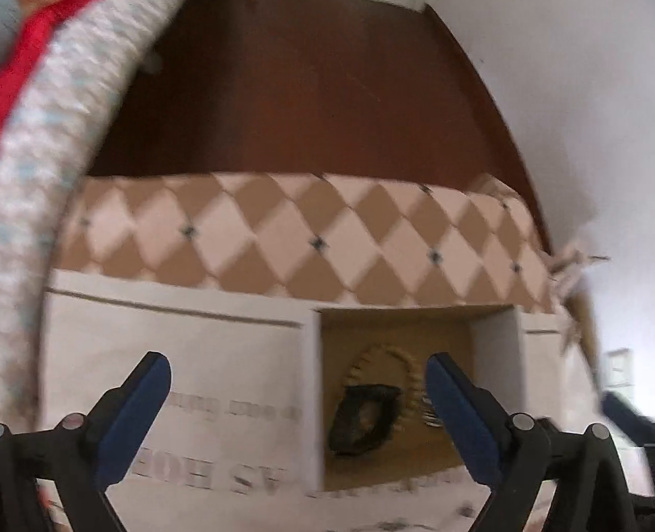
(1) What's the as-the-crow-flies distance from the point at (340, 21) to the point at (455, 86) in cm? Return JSON.
Solution: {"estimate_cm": 64.7}
(2) Report the depth value at the point at (274, 120). Measure in cm. Return JSON.
Solution: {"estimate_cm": 91.9}
(3) Is the point at (445, 90) or is the point at (544, 383) the farther one from the camera? Return JSON.
Solution: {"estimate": "point at (445, 90)"}
(4) From where this photo was taken, how far away is the point at (340, 21) in cm? Return JSON.
Solution: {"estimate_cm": 124.3}
